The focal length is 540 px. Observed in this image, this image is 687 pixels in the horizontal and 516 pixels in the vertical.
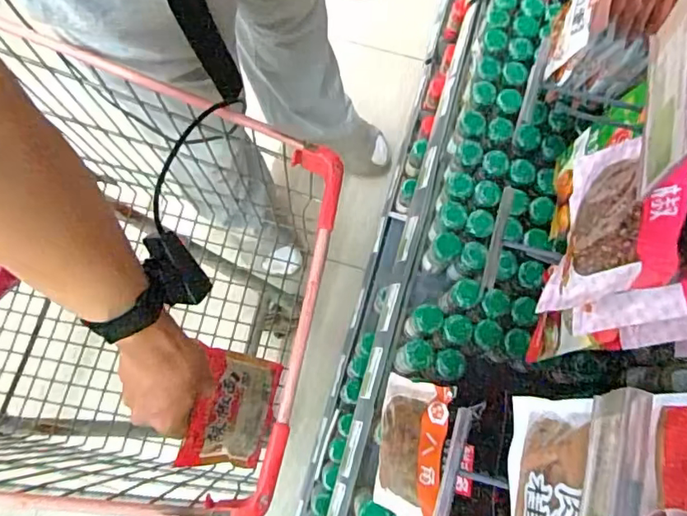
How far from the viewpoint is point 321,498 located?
845 mm

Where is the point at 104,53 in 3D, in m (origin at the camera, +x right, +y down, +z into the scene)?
(-0.226, -0.193, 0.509)

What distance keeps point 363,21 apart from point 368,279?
676 millimetres

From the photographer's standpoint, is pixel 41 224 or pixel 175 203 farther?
pixel 175 203

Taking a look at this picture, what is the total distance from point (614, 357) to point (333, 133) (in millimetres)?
716

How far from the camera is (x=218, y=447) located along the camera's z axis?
608 millimetres

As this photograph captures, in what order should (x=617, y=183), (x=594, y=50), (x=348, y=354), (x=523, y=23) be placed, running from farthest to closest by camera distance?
(x=348, y=354) → (x=523, y=23) → (x=594, y=50) → (x=617, y=183)

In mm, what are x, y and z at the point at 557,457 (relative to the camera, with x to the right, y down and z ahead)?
(132, 124, 333)

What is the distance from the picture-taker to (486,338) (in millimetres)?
717

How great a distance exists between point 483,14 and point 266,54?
385 mm

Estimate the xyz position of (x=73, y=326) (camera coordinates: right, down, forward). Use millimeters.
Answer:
(-374, 94, 746)

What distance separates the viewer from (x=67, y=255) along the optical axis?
36.7cm

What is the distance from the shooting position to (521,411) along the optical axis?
0.391m

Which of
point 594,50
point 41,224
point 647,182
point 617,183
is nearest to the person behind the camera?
point 647,182

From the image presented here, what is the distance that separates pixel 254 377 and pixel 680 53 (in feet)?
1.756

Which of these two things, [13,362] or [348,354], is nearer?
[13,362]

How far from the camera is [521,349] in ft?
2.344

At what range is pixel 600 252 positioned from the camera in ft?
1.238

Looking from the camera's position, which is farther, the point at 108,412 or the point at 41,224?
the point at 108,412

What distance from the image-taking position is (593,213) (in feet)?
1.328

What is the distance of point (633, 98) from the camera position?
1.956ft

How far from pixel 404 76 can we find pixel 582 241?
103.6 centimetres

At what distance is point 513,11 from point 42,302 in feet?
2.761
